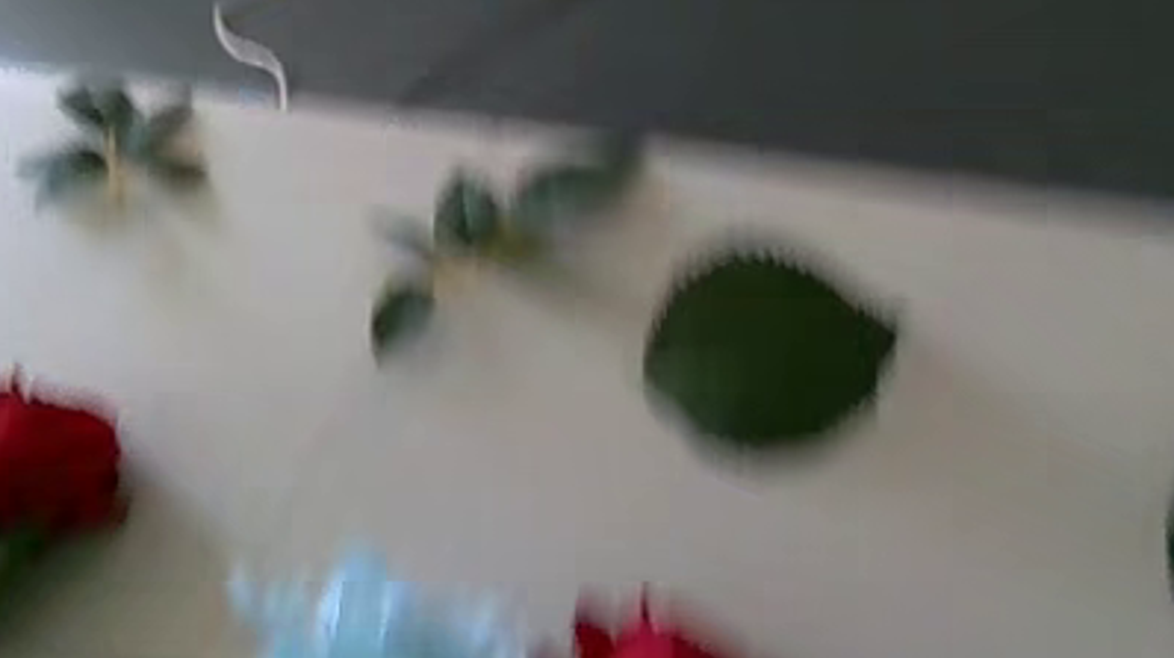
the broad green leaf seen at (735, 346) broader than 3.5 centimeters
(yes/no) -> yes
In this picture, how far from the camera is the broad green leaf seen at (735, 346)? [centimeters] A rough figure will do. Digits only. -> 46
